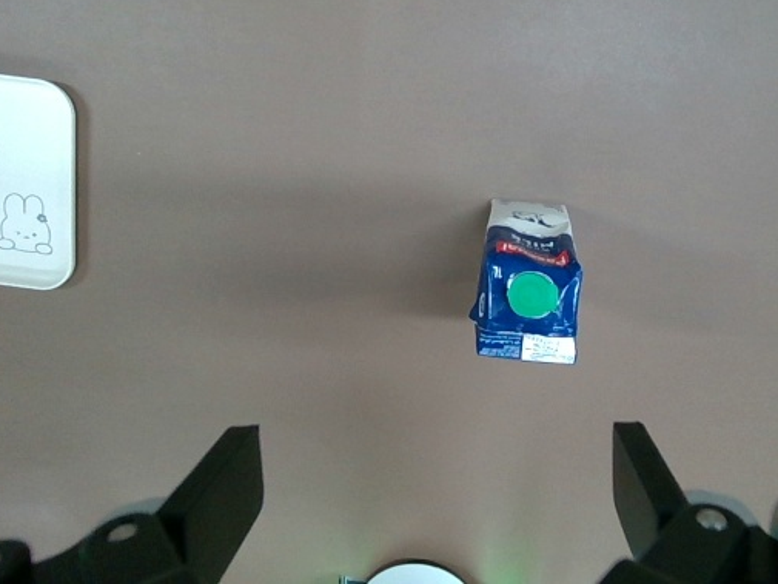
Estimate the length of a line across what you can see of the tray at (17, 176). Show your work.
Real size ≈ 22.2 cm
Edges: (28, 77), (28, 288)
Size in the image = 288 − 77 = 211 px
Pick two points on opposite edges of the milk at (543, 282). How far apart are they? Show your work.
Real size ≈ 7.0 cm
Edges: (481, 277), (579, 285)
Size in the image = √((579 − 481)² + (285 − 277)²) = 98 px
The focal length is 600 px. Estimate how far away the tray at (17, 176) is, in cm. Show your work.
Distance = focal length × real size ÷ size in the image = 600 × 22.2 ÷ 211 = 63.1 cm
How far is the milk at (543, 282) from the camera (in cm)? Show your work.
Distance = focal length × real size ÷ size in the image = 600 × 7.0 ÷ 98 = 42.9 cm
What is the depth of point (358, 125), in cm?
59.5
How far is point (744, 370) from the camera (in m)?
0.628
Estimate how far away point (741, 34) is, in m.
0.565
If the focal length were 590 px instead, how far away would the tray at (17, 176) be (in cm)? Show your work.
Distance = focal length × real size ÷ size in the image = 590 × 22.2 ÷ 211 = 62.1 cm
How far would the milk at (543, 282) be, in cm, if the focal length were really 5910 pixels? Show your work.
Distance = focal length × real size ÷ size in the image = 5910 × 7.0 ÷ 98 = 422.1 cm
